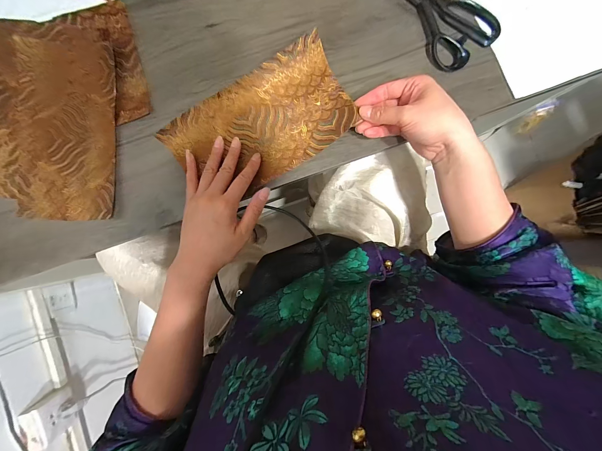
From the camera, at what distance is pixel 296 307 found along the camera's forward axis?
0.993ft

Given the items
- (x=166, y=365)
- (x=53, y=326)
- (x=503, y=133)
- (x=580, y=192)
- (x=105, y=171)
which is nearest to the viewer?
(x=166, y=365)

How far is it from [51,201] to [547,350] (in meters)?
0.549

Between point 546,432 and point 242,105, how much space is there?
1.332ft

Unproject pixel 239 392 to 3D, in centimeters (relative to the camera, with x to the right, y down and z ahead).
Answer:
(-5.0, 13.7, 21.4)

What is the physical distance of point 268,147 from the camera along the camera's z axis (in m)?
0.355

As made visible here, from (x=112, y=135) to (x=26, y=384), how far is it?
678 millimetres

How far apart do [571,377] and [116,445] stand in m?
0.405

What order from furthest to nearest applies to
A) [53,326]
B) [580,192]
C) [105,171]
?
[580,192] > [53,326] > [105,171]

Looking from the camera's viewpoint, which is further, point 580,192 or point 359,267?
point 580,192

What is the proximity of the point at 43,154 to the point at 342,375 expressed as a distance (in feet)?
1.510

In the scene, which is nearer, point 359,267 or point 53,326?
point 359,267

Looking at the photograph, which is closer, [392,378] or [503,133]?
[392,378]

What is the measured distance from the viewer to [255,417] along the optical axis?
0.193 metres

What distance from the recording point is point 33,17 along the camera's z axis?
0.355m

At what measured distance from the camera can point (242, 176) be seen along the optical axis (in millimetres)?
326

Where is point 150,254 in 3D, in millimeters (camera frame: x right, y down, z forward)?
(-240, 47, 415)

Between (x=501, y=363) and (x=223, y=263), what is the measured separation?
0.280 metres

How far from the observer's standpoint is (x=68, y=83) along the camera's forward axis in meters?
0.352

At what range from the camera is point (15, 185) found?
351mm

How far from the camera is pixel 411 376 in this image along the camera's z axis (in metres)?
0.184

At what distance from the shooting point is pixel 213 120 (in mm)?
351

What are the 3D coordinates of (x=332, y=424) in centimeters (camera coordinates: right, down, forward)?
(2.1, 13.0, 17.0)
